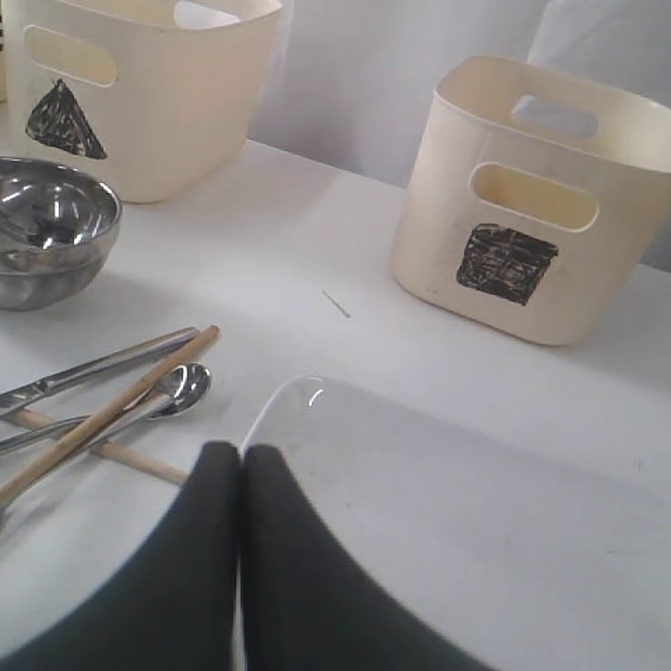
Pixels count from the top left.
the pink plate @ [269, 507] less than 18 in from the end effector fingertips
I can't spot any pink plate.
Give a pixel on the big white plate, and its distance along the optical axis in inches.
[467, 531], 13.5 in
